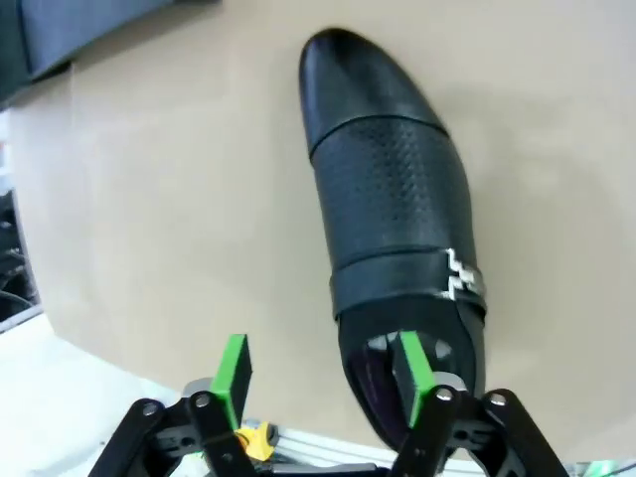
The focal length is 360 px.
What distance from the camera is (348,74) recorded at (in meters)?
0.186

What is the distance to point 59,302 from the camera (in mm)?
459

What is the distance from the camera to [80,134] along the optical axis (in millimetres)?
331

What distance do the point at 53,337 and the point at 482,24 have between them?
1.633 metres

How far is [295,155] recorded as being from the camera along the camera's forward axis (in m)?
0.251

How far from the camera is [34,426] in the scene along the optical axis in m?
1.047

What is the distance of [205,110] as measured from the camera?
0.265 meters

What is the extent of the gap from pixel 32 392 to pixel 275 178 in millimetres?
1537

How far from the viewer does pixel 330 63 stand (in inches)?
7.50

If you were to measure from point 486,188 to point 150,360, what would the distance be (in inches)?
15.94

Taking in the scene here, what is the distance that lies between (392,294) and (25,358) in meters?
1.553

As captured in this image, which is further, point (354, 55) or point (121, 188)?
point (121, 188)

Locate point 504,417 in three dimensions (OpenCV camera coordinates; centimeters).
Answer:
(5.2, 4.8, 8.3)

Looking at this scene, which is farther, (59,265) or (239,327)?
(59,265)

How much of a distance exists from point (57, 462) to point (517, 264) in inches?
75.12

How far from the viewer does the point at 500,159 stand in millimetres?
202

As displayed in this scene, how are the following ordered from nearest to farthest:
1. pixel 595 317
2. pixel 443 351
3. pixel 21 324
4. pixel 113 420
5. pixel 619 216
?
pixel 443 351 < pixel 619 216 < pixel 595 317 < pixel 21 324 < pixel 113 420

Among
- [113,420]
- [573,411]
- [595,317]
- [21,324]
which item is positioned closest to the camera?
[595,317]

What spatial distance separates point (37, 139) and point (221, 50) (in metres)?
0.337

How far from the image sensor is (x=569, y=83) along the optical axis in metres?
0.169

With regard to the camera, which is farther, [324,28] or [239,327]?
[239,327]

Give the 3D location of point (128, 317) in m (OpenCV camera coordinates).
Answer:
(-0.227, 0.085, 0.386)

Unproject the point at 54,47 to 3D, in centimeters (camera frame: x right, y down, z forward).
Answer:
(-24.4, -18.5, 23.0)
